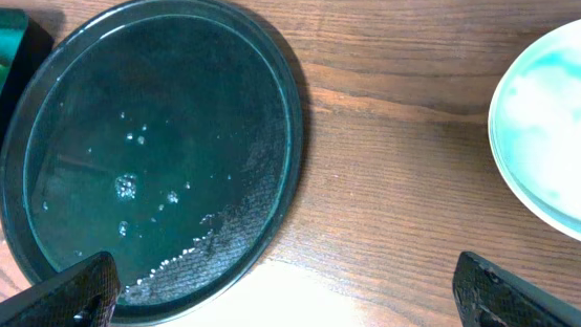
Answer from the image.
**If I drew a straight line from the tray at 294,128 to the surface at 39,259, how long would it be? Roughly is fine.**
about 31 cm

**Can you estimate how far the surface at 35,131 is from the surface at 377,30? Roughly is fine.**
about 42 cm

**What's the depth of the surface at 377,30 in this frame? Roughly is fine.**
about 35 cm

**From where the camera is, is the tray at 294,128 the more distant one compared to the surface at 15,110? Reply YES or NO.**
NO

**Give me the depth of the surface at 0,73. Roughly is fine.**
about 41 cm

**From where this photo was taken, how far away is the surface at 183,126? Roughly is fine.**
about 36 cm

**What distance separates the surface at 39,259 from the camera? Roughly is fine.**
about 36 cm

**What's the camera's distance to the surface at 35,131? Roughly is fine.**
about 40 cm

